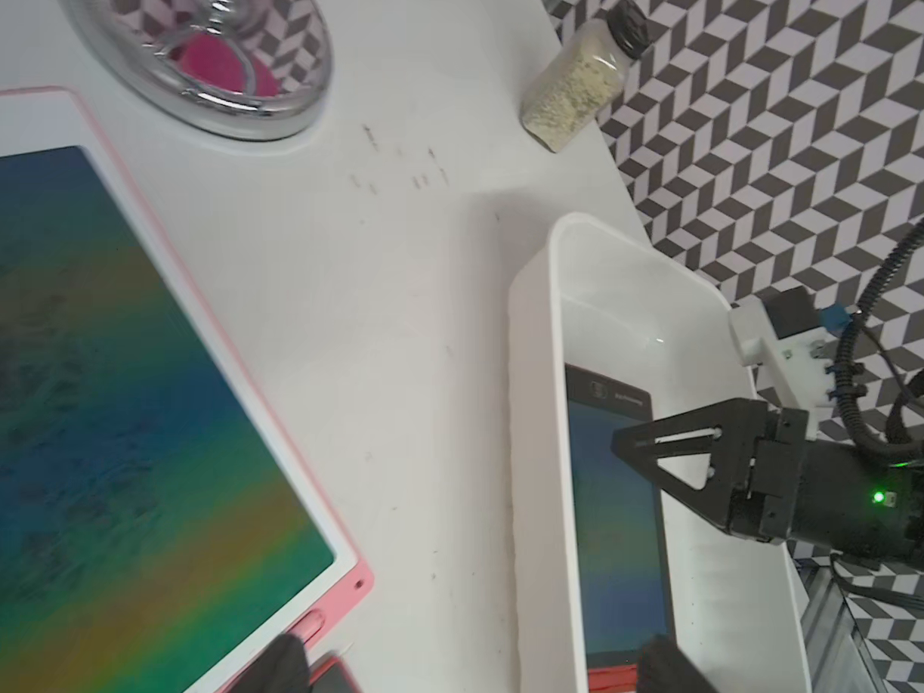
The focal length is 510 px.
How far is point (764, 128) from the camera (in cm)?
52.2
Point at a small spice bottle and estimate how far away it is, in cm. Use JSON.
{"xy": [585, 76], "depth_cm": 44.2}
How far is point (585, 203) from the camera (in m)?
0.52
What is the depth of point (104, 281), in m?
0.24
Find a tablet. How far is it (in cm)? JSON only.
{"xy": [10, 527], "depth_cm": 19.8}
